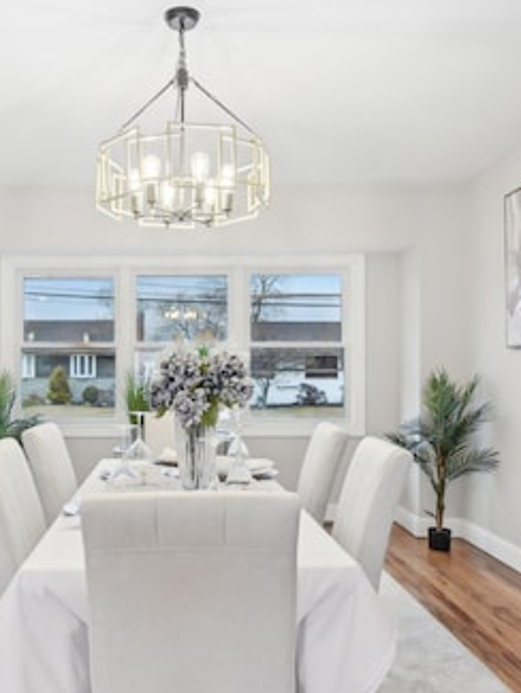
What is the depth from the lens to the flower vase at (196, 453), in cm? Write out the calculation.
Opposite edges: (195, 425), (195, 490)
True size parallel to the image plane: about 22.0 cm
Apparent size = 490 - 425 = 65 px
Focal length: about 750 px
Distance from the camera = focal length * true size / apparent size = 750 * 22.0 / 65 = 253.8 cm
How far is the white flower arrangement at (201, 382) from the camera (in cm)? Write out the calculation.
Opposite edges: (150, 387), (254, 387)
True size parallel to the image plane: about 33.9 cm
Apparent size = 254 - 150 = 104 px
Distance from the camera = focal length * true size / apparent size = 750 * 33.9 / 104 = 244.5 cm
